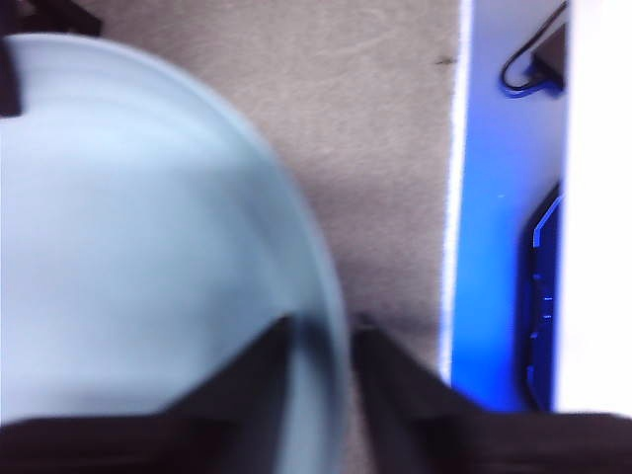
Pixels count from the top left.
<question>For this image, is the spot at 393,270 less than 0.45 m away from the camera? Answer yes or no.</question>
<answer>yes</answer>
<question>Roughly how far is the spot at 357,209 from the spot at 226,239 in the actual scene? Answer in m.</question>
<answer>0.112 m</answer>
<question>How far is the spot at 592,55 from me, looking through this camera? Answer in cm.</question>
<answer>21.1 cm</answer>
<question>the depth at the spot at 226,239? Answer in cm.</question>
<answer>15.3 cm</answer>
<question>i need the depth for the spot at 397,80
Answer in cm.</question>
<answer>24.9 cm</answer>
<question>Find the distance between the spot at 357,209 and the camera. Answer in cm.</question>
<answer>25.0 cm</answer>
